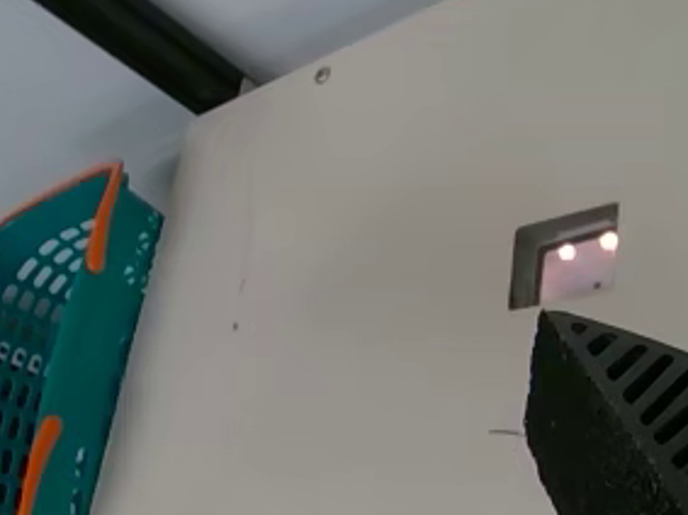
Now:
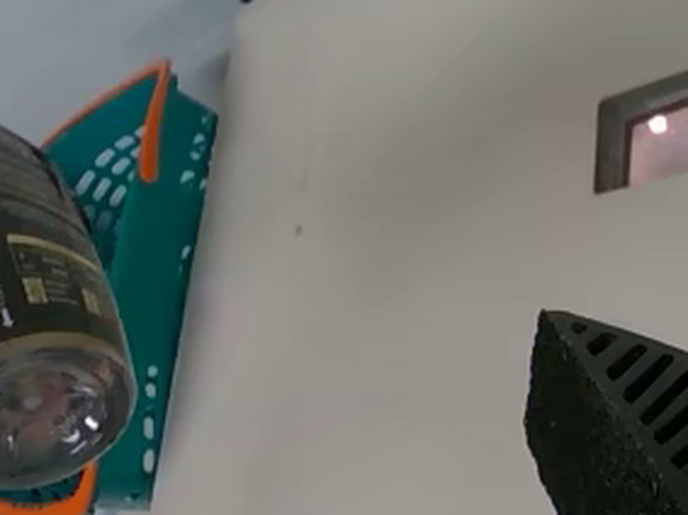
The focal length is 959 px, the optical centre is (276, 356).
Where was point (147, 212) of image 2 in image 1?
[90, 300]
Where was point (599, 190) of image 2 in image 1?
[512, 307]
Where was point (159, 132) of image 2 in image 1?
[108, 226]
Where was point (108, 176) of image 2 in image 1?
[50, 264]
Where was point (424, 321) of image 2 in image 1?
[349, 417]
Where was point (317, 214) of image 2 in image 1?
[254, 313]
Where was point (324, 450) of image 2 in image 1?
out of view
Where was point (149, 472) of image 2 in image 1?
out of view
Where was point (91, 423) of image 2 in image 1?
moved
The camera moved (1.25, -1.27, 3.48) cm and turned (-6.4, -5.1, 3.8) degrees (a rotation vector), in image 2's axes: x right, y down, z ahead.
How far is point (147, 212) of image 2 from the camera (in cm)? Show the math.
In image 1: (90, 300)
Lens distortion: small
Without the rotation = (90, 300) rotated by (6.4, 5.1, -3.8) degrees = (169, 203)
Parallax in x = 169 - 147 = 22 px
Pixels from centre = 169 - 276 = -107 px
Depth = (focal length × move right - pixels from centre × move ahead) / parallax = (959 × 1.25 - (-107) × 3.48) / 22 = (1198.75 - (-372.36)) / 22 = 1571.11 / 22 = 71.4 cm
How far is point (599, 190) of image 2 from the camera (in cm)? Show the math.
In image 1: (512, 307)
Lens distortion: small
Without the rotation = (512, 307) rotated by (6.4, 5.1, -3.8) degrees = (601, 177)
Parallax in y = 177 - 190 = -13 px
Pixels from centre = 177 - 356 = -179 px
Depth = (focal length × move down - pixels from centre × move ahead) / parallax = (959 × (-1.27) - (-179) × 3.48) / (-13) = (-1217.93 - (-622.92)) / (-13) = -595.01 / (-13) = 45.8 cm
